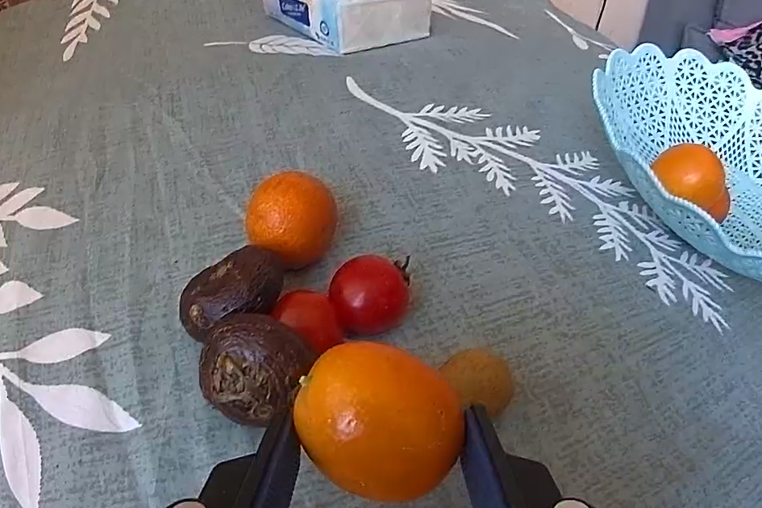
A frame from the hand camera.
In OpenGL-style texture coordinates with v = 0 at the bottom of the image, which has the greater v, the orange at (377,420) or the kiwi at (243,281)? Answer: the kiwi
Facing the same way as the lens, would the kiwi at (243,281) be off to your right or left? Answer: left
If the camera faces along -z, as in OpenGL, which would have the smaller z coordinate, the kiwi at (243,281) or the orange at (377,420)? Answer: the kiwi
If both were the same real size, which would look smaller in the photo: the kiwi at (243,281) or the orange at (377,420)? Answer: the kiwi
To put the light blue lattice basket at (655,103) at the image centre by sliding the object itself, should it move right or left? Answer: left
